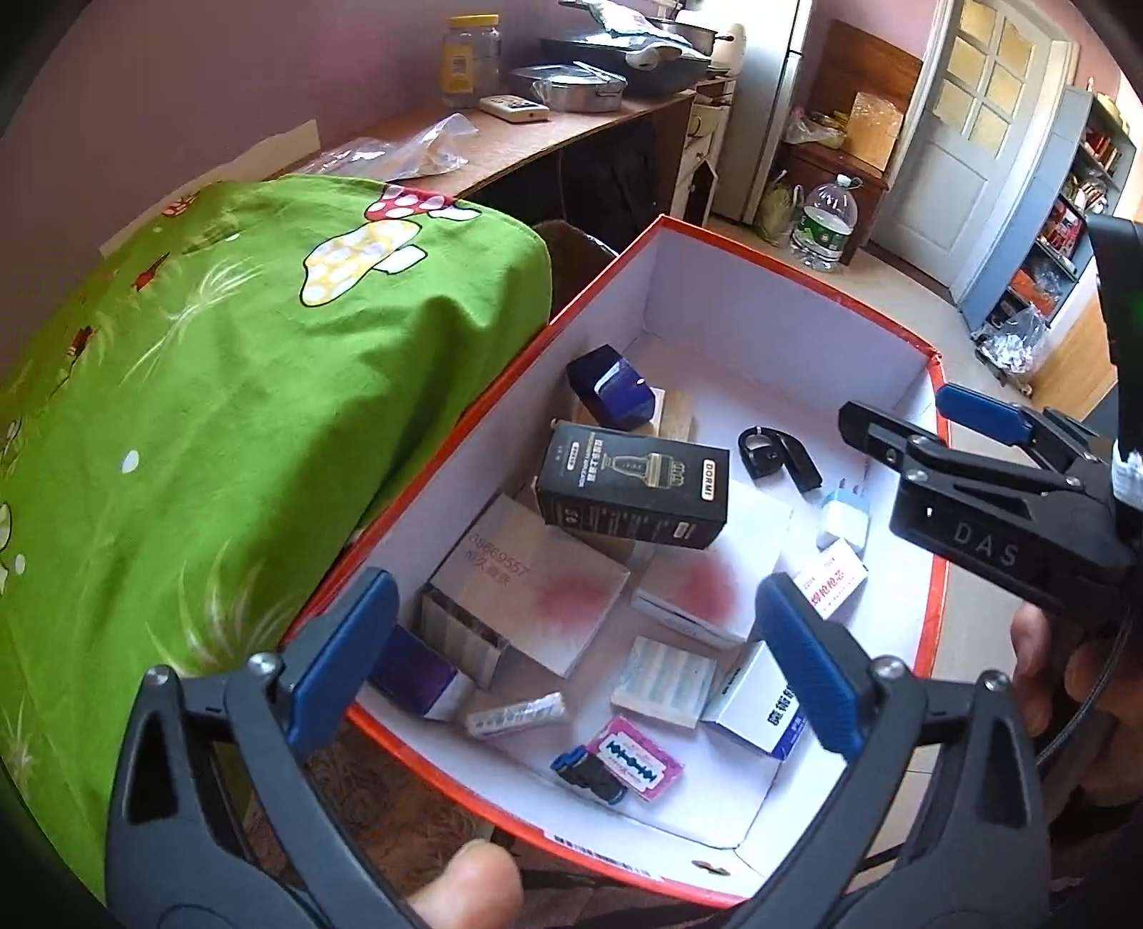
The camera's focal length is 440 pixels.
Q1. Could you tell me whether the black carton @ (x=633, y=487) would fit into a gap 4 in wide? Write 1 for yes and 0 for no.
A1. 1

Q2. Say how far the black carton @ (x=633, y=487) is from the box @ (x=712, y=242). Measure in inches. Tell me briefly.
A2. About 7.6 in apart.

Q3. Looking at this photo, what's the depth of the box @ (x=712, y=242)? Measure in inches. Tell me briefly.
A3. Roughly 10.8 in.

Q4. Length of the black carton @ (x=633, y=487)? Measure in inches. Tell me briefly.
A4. Looks like 3.5 in.

